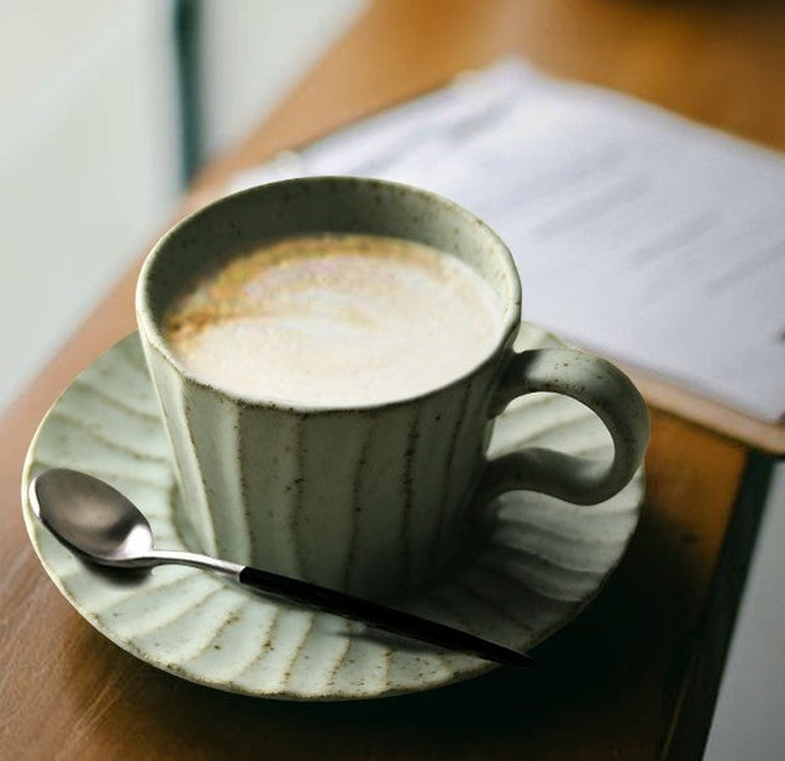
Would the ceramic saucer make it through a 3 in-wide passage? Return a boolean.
false

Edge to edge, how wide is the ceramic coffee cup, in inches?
3.5

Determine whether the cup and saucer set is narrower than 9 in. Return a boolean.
true

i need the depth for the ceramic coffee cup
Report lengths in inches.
14.4

